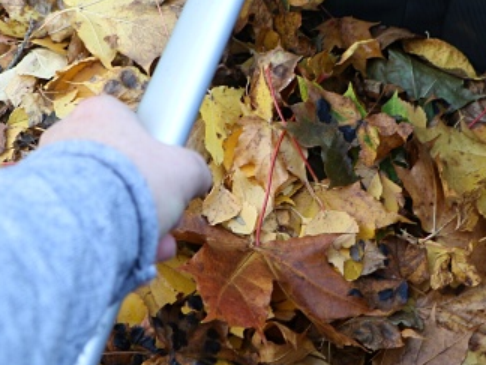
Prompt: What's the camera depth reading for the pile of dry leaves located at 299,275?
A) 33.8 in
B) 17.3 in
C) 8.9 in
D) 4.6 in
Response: A

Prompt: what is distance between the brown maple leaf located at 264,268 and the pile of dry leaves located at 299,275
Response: 1.0 in

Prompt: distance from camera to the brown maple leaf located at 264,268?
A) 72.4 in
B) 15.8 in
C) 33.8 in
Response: C

